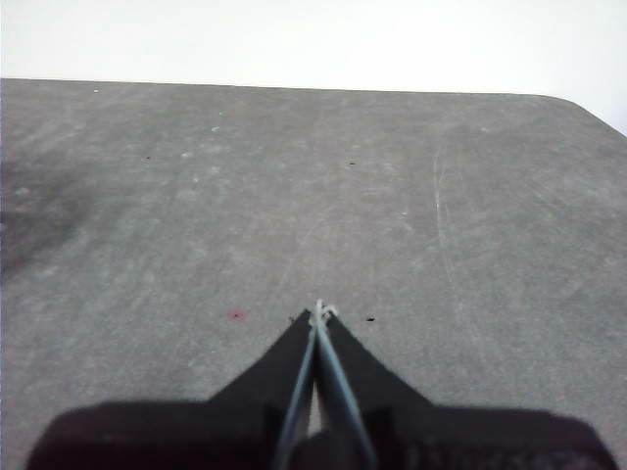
| the spot at (271, 122)-the spot at (351, 250) closer to camera | the spot at (351, 250) |
| the spot at (351, 250)–the spot at (611, 190) distance | 30.0 centimeters |
| extra depth of the spot at (399, 69) over the spot at (410, 164) | 20.9 centimeters |
| the spot at (55, 24) depth | 66.9 centimeters |
| camera-to-spot at (373, 41) distance | 68.3 centimeters |
| range to the spot at (611, 190) | 45.9 centimeters |
| distance between the spot at (399, 69) and the spot at (55, 24) | 53.1 centimeters |
